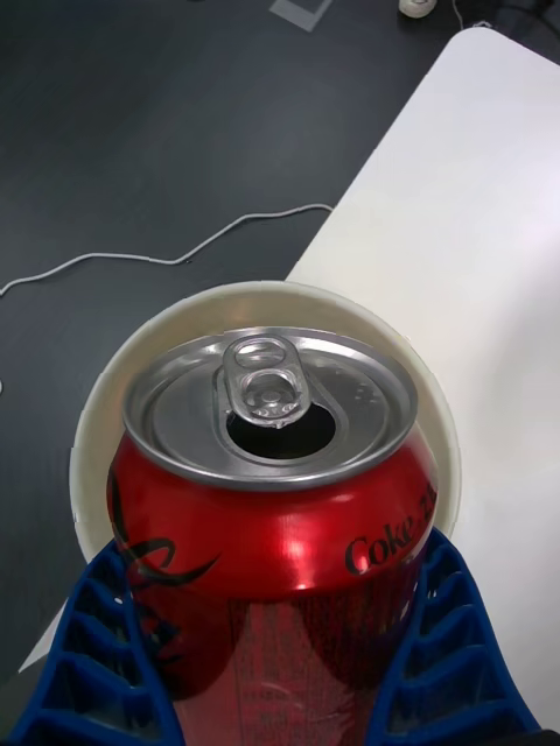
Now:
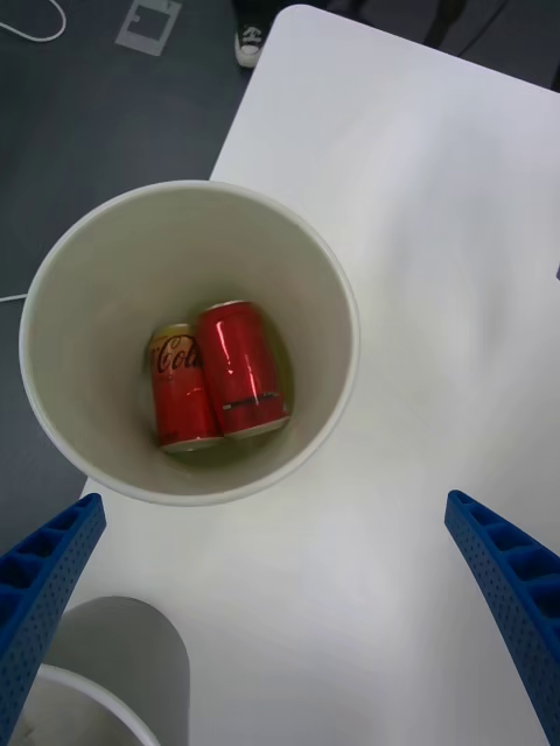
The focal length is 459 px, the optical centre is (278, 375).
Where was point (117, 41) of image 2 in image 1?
[273, 10]
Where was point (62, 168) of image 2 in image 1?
[187, 134]
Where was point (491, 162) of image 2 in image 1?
out of view
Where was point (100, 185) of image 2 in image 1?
[219, 159]
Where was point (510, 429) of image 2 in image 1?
out of view
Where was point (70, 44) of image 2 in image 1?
[224, 6]
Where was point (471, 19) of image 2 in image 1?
out of view
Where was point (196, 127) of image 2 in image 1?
[329, 115]
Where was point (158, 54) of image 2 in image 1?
[311, 28]
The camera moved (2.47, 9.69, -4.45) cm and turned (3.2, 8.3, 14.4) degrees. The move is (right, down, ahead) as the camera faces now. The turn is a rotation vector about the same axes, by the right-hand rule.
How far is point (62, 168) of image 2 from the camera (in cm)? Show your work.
In image 1: (187, 134)
Lens distortion: small
With the camera's turn undone = (187, 134) rotated by (-3.2, -8.3, -14.4) degrees = (63, 194)
Shift in y = 194 - 168 = 26 px
Pixels from centre = 194 - 375 = -181 px
Depth = (focal length × move down - pixels from centre × move ahead) / shift = (459 × 9.69 - (-181) × (-4.45)) / 26 = (4447.71 - 805.45) / 26 = 3642.26 / 26 = 140.1 cm
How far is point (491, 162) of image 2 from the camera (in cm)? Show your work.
In image 1: out of view, so can't triangulate
Estimated depth ≈ 62.1 cm
